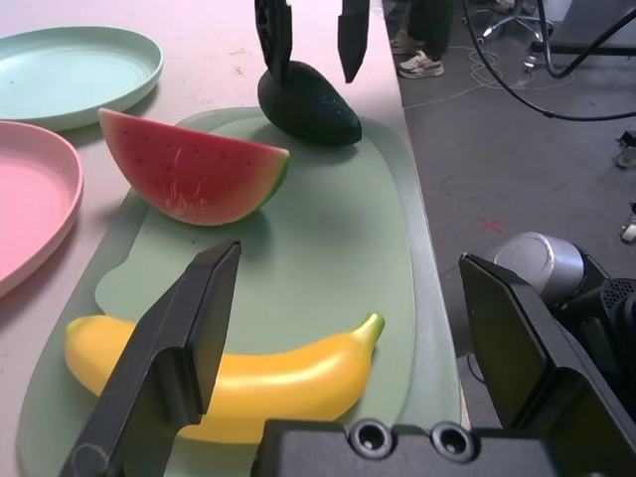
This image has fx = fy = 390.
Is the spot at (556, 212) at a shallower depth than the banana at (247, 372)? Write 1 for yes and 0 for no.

0

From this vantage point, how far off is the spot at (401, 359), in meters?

0.210

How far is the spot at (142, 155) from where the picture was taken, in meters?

0.239

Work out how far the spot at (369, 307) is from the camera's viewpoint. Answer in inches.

9.2

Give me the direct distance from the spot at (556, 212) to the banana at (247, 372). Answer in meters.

1.555

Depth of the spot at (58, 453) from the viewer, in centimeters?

18.0

